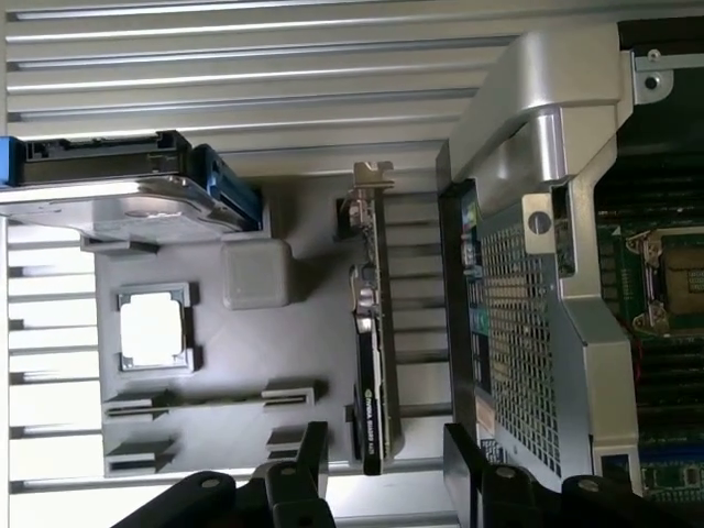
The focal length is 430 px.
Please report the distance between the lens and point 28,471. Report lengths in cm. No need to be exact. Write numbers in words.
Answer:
thirty-three centimetres
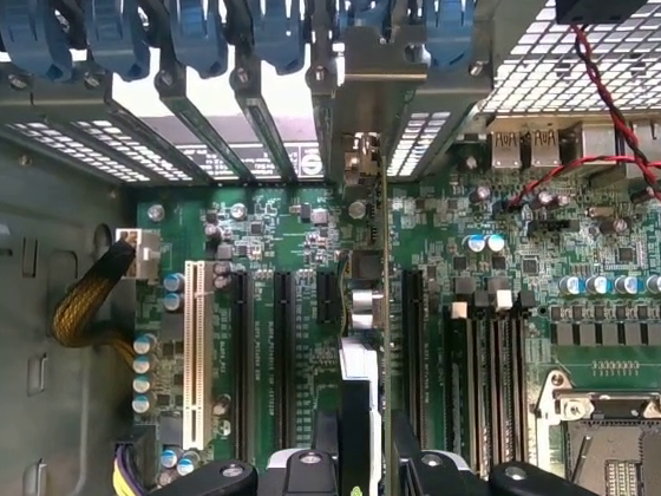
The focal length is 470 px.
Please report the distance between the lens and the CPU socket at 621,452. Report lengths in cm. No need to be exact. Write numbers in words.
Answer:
twenty-two centimetres
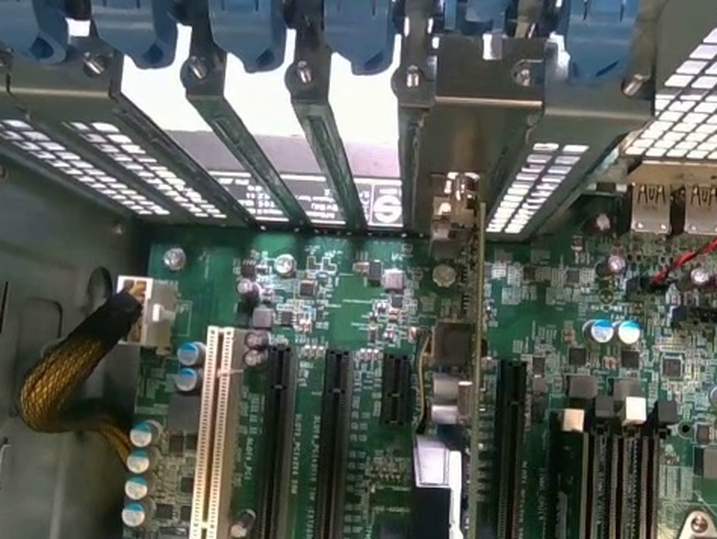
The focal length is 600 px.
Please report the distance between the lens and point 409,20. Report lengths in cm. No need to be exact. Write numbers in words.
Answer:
eleven centimetres
